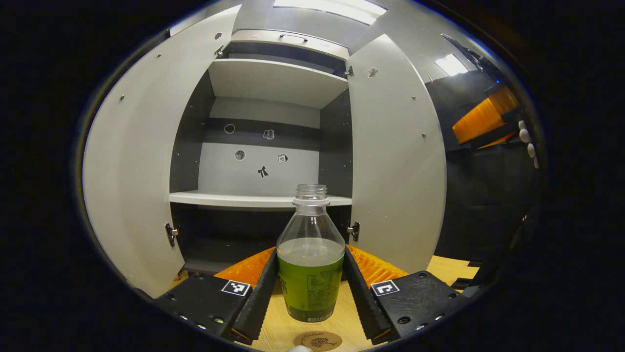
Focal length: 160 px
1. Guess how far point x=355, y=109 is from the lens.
I'd estimate 40.5 cm.
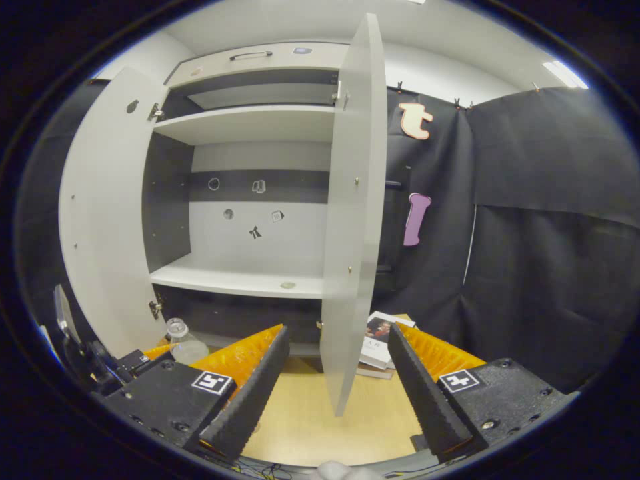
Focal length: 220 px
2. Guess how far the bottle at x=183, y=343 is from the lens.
I'd estimate 30.8 cm.
